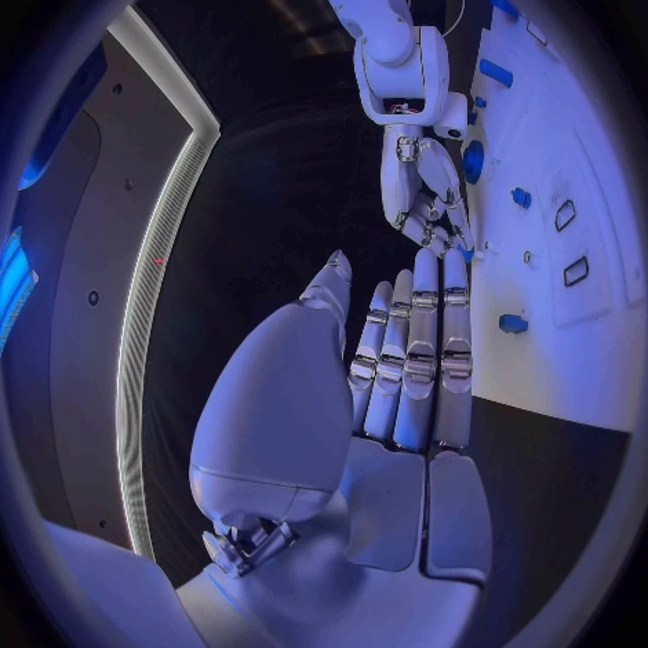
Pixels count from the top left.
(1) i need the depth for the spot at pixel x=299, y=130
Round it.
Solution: 81 centimeters
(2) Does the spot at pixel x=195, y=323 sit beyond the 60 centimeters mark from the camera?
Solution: yes
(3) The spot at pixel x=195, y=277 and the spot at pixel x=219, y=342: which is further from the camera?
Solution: the spot at pixel x=195, y=277
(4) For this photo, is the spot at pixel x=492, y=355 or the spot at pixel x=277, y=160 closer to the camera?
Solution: the spot at pixel x=492, y=355
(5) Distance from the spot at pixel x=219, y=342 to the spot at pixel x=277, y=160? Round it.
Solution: 76 centimeters
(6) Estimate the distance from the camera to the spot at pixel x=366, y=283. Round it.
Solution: 57 centimeters
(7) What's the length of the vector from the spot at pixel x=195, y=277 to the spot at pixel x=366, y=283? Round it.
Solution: 84 centimeters
